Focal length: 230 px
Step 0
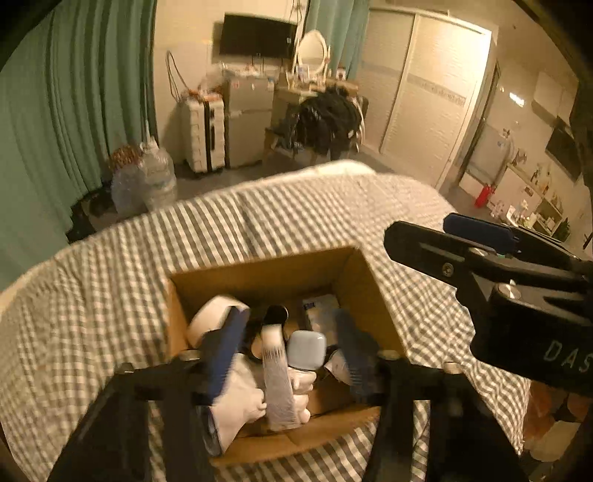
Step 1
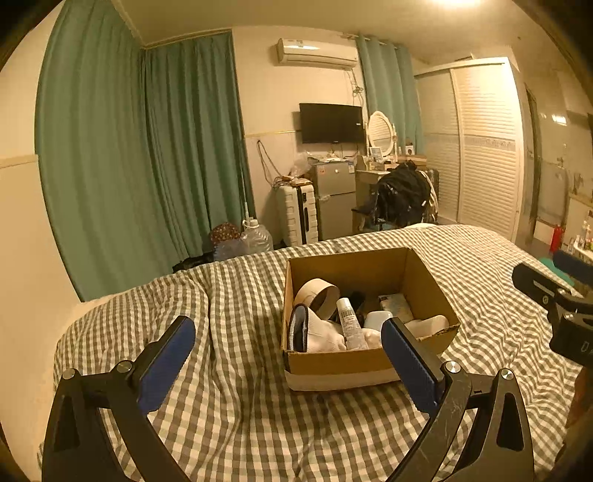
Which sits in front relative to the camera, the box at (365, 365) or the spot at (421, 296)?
box at (365, 365)
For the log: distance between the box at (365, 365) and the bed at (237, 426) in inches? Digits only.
7.2
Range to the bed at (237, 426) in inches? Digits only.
8.8
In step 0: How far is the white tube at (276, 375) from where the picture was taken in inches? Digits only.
8.6
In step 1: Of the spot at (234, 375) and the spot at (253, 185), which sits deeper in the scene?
spot at (253, 185)
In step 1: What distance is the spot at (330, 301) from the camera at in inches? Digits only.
14.4
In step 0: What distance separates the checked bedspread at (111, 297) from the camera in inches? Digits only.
10.4
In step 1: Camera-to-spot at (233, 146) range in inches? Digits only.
76.1
